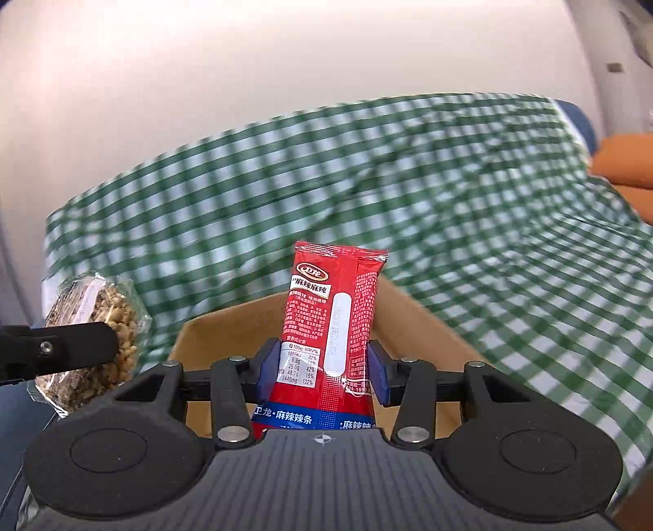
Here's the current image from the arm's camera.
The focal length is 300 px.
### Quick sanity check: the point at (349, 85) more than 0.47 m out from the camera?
Yes

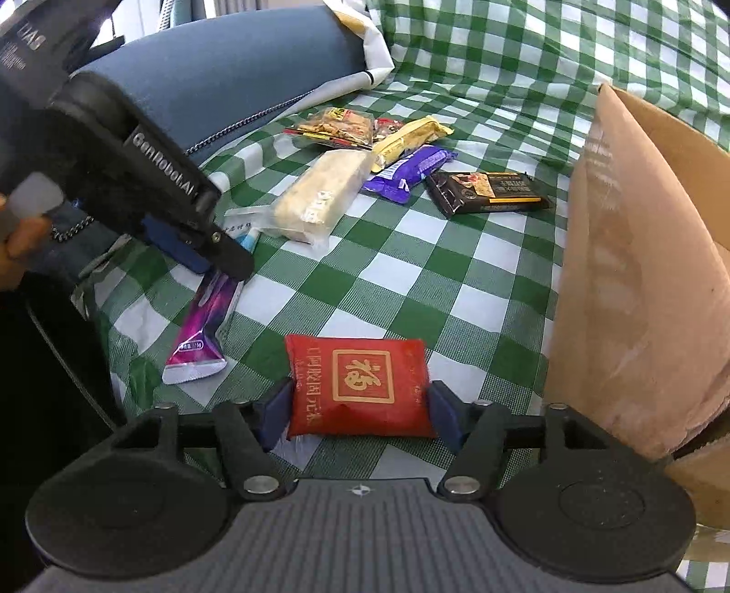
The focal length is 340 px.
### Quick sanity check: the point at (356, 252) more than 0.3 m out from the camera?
No

